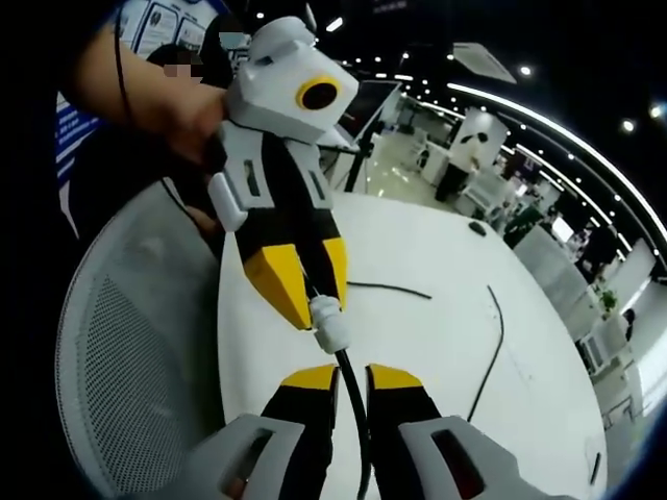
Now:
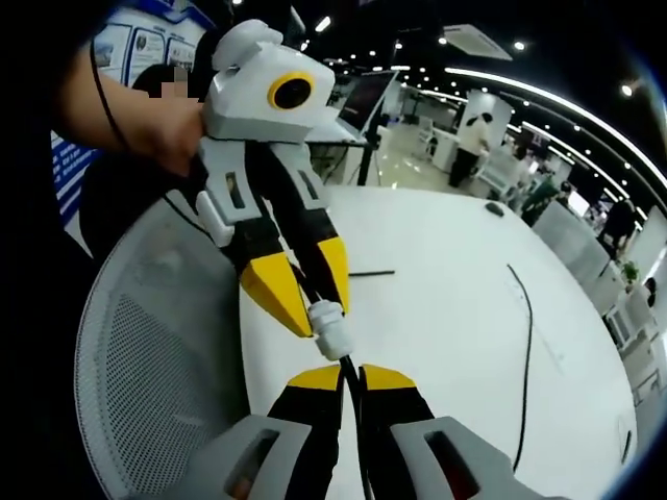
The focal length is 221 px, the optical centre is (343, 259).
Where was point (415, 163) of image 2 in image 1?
[404, 173]
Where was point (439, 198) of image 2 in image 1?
[426, 212]
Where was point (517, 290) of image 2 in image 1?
[492, 309]
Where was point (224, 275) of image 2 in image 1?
[204, 266]
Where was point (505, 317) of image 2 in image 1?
[479, 334]
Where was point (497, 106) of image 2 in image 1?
[494, 127]
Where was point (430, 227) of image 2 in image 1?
[413, 240]
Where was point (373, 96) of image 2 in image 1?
[373, 104]
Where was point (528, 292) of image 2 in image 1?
[503, 312]
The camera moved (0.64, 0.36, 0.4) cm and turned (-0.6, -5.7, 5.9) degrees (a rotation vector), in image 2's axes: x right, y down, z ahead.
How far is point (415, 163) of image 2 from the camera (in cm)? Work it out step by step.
In image 1: (404, 173)
Lens distortion: too large to triangulate
Depth by eye ≈ 387.7 cm
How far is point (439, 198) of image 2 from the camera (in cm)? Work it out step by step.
In image 1: (426, 212)
Lens distortion: too large to triangulate
Depth by eye ≈ 74.1 cm
